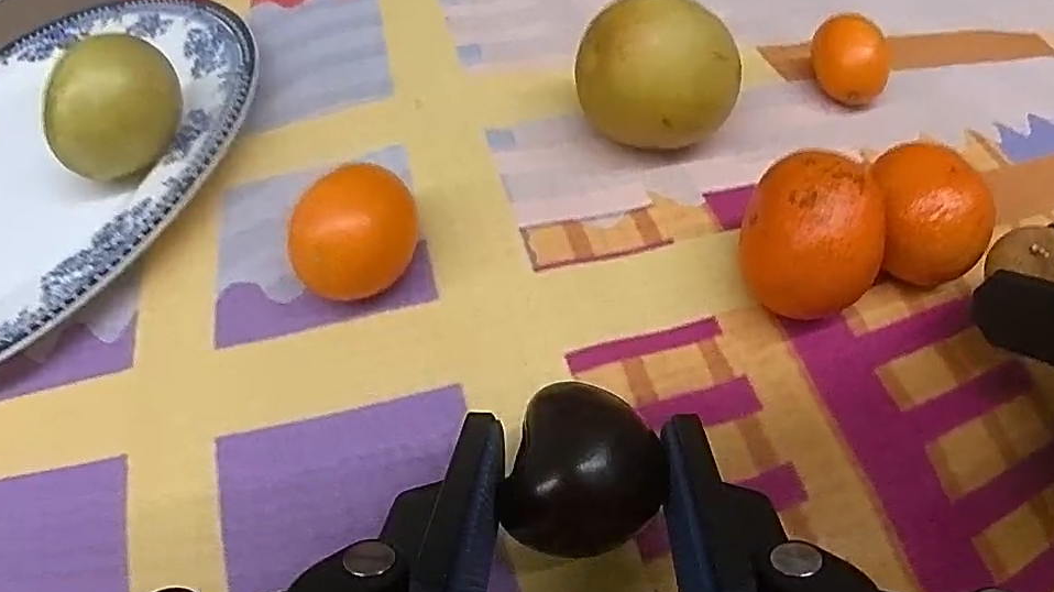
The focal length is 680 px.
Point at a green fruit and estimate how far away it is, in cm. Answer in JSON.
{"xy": [112, 107], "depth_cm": 16.4}
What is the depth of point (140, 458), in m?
0.13
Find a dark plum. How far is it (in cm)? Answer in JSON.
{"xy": [582, 472], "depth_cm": 10.4}
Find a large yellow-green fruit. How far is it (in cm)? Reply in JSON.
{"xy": [658, 81], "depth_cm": 17.8}
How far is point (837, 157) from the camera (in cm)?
15.3
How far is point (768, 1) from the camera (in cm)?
28.5
